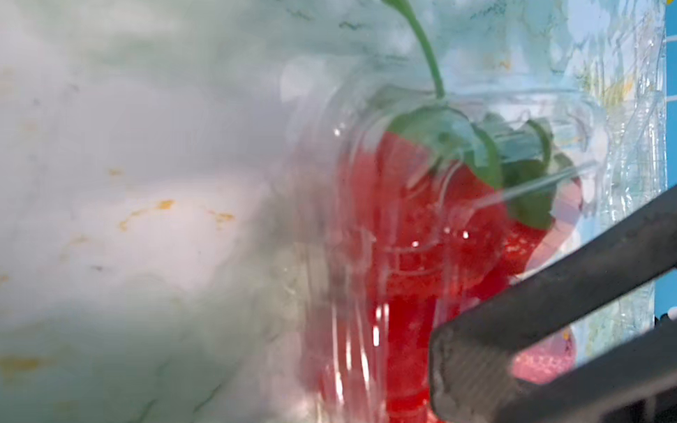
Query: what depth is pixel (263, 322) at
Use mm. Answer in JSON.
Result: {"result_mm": 105}
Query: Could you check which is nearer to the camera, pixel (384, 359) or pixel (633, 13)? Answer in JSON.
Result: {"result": "pixel (384, 359)"}
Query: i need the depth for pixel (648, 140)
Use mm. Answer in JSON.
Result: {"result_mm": 386}
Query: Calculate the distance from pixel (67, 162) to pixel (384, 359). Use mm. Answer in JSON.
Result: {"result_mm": 72}
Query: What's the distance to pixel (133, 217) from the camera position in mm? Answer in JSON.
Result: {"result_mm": 84}
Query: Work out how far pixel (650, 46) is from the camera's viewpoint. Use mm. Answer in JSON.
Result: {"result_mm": 369}
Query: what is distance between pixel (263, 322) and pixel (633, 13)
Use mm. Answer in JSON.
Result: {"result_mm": 344}
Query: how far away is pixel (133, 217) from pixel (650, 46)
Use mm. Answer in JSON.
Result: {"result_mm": 424}
